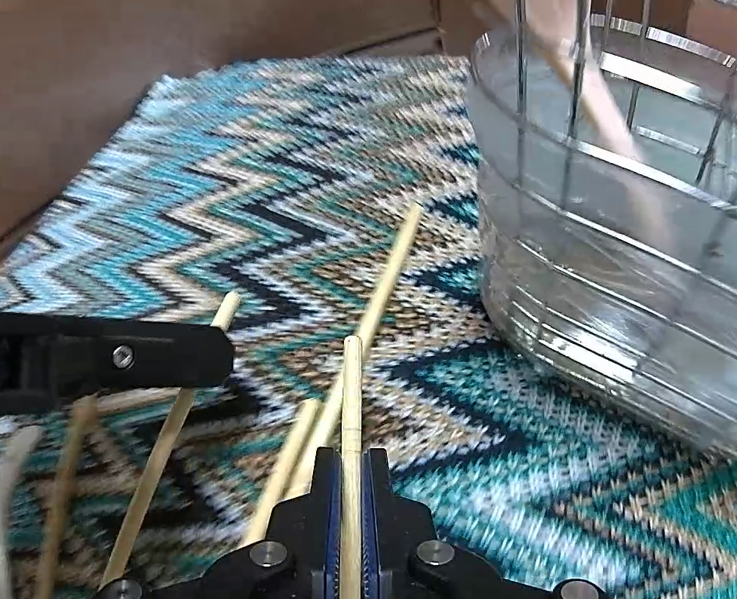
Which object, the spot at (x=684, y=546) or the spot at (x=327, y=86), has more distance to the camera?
The spot at (x=327, y=86) is deeper.
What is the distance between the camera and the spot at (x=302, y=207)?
It's 21.9 cm away.
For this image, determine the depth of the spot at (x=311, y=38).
Estimated at 39.9 cm.
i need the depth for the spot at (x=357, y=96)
27.2 cm, roughly.
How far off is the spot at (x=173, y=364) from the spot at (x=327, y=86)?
Roughly 23.4 cm in a straight line.
